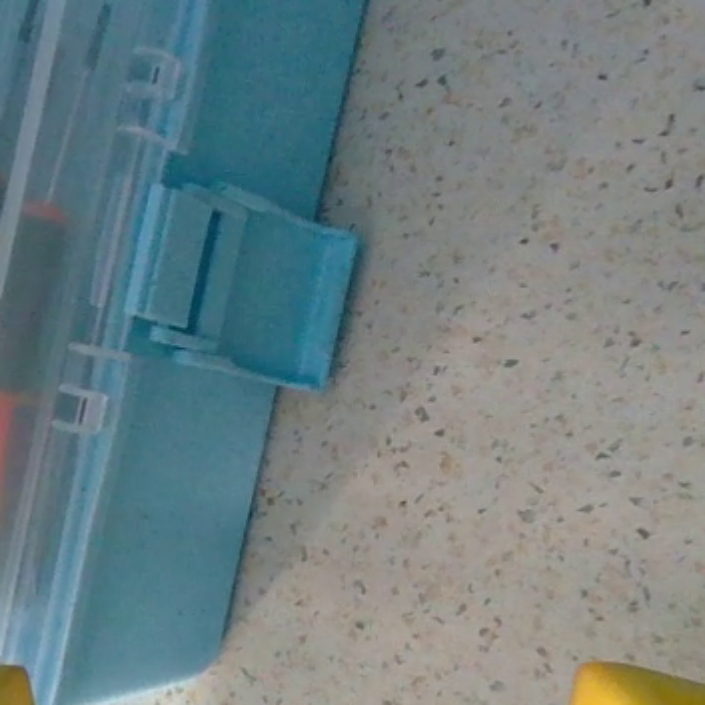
Operator: Before I do anything, I need to know how wide the blue latch located at 238,282 is.
a. 5cm b. 8cm c. 14cm d. 25cm
Robot: a
Operator: Which one is more in the foreground, the blue latch located at 238,282 or the box located at 12,276?
a. the box b. the blue latch
Robot: a
Operator: What's the as-the-crow-flies distance from the blue latch located at 238,282 to the box located at 12,276?
a. 6cm b. 11cm
Robot: a
